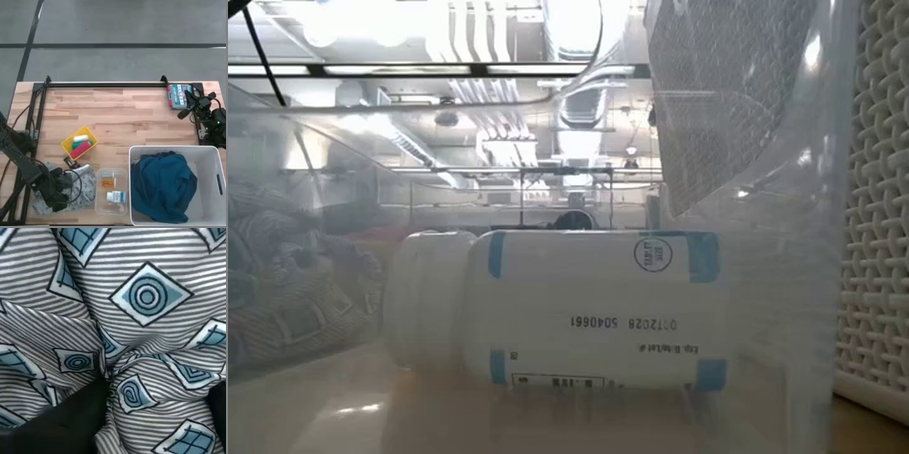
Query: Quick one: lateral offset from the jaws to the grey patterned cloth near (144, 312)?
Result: Best guess: 0.8 cm left.
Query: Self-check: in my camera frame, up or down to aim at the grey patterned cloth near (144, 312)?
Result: Shift up, then it points at the grey patterned cloth near (144, 312).
